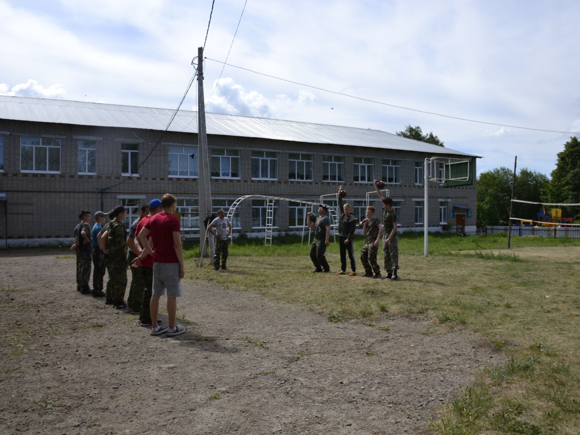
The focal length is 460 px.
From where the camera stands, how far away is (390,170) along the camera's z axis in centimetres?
3543

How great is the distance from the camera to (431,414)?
3514 mm

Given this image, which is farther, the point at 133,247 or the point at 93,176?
the point at 93,176

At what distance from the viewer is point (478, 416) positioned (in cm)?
338

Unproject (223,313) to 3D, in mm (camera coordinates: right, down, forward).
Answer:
(-1063, 1518, 7368)

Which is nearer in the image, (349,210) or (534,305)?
(534,305)

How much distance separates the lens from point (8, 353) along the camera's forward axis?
16.9 ft

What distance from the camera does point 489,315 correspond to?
267 inches

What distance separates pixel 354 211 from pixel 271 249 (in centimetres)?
1417

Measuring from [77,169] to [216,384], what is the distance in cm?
2334

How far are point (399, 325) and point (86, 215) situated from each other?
6347 millimetres

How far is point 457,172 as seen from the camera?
878 inches

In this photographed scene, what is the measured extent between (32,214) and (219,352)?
22.0m

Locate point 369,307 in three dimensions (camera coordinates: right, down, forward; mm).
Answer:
(1249, 1418, 7322)

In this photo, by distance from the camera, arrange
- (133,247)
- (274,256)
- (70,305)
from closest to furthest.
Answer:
(133,247), (70,305), (274,256)

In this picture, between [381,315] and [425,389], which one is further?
[381,315]

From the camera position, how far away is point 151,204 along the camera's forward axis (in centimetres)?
666

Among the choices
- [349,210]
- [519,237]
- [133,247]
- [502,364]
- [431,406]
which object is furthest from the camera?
[519,237]

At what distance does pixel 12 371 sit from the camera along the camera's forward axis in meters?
4.54

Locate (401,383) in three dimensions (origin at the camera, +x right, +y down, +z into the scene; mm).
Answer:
(992, 1478, 4152)

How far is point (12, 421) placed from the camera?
342 cm

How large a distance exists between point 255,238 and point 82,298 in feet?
63.7

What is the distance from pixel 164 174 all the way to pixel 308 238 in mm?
9206
